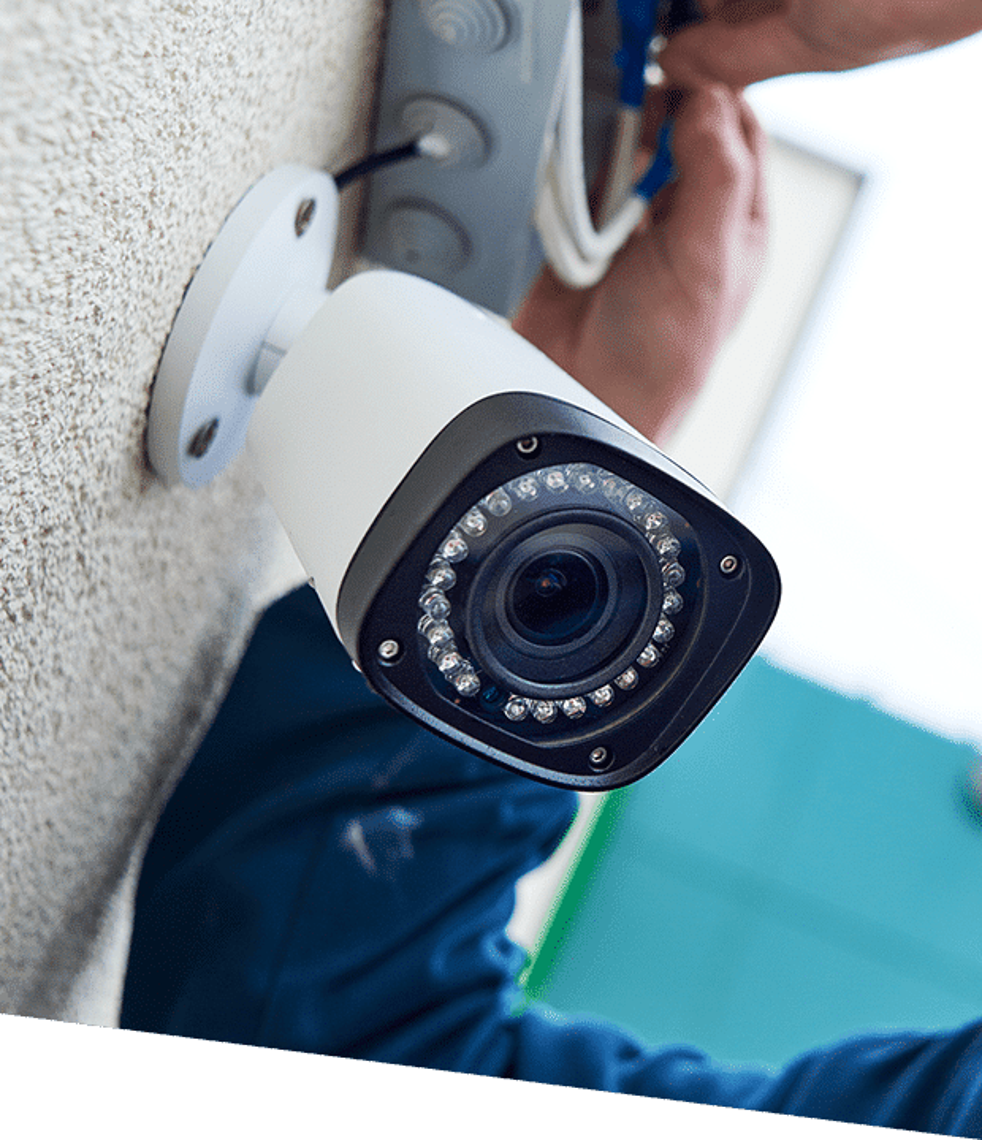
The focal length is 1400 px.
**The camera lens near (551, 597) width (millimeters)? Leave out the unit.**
46

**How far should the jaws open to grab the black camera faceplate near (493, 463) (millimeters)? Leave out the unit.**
73

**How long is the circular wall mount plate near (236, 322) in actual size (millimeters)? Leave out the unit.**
77

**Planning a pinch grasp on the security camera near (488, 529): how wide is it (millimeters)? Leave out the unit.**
68

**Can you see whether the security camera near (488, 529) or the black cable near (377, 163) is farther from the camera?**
black cable

